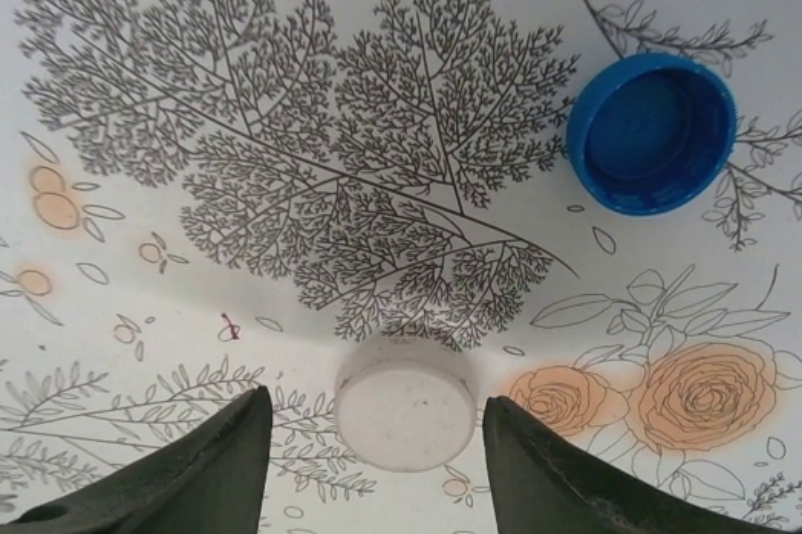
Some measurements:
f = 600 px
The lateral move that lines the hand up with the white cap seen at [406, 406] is eight millimetres to the right.
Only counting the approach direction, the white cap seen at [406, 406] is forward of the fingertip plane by eight millimetres.
